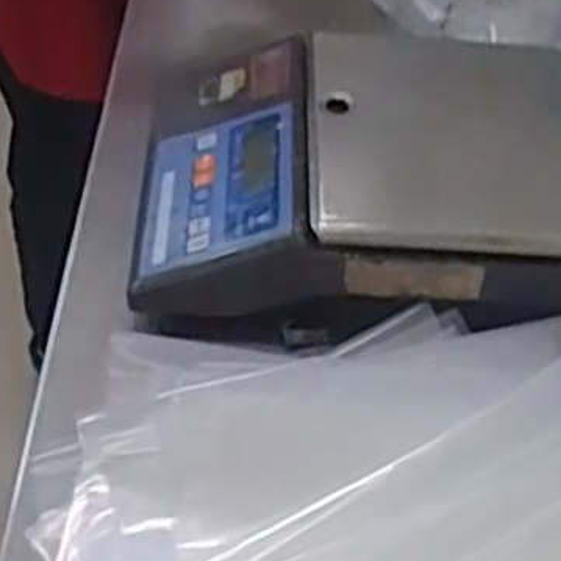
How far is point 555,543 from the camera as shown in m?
0.592

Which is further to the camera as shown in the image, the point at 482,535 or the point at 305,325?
the point at 305,325

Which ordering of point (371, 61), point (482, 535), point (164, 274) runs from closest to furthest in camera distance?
point (482, 535) → point (164, 274) → point (371, 61)

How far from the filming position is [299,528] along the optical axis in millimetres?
582

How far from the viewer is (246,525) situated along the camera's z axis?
1.926 ft

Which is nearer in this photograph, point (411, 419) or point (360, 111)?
point (411, 419)

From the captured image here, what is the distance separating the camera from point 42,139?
1471mm

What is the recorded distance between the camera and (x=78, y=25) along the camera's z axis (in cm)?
148.7

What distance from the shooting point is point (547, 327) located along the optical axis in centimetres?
67.7

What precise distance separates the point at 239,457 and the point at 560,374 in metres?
0.197

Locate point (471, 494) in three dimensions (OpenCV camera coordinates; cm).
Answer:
(10.6, 11.9, 60.1)

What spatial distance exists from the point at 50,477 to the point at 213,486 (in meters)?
0.097

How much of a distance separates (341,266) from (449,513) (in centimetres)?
17.5

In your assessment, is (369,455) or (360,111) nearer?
(369,455)

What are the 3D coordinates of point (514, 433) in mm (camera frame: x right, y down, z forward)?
(135, 88, 623)

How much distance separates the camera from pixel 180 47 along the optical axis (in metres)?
1.126

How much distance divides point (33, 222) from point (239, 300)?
91.7 centimetres

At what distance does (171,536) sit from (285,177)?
261 millimetres

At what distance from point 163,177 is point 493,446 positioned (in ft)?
1.046

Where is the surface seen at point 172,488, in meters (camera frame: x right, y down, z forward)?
(-0.060, 0.116, 0.613)

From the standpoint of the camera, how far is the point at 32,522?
0.624 metres

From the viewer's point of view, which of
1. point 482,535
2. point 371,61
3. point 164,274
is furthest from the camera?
point 371,61

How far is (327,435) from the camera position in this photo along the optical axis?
24.30 inches
